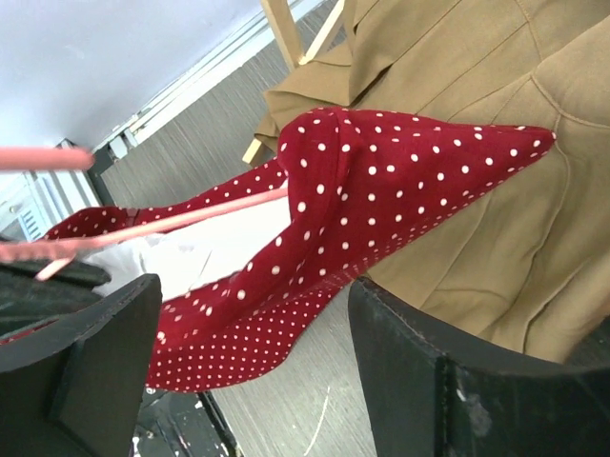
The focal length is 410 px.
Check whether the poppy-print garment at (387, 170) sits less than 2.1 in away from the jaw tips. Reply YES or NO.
NO.
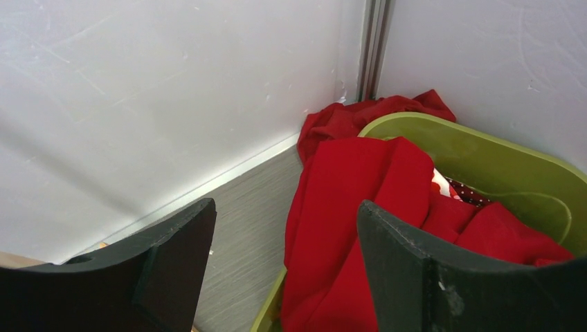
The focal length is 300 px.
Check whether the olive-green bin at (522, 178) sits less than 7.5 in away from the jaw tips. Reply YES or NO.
NO.
